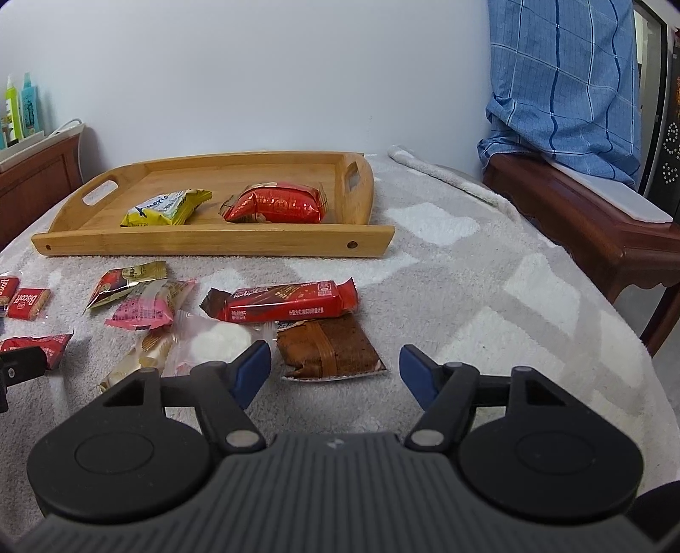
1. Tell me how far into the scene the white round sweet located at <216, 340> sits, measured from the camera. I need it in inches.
6.3 in
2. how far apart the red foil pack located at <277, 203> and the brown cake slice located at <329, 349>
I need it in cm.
13.5 cm
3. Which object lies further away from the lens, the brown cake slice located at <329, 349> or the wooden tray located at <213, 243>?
the wooden tray
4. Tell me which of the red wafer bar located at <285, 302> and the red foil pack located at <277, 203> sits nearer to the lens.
the red wafer bar
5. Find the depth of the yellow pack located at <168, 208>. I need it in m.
0.268 m
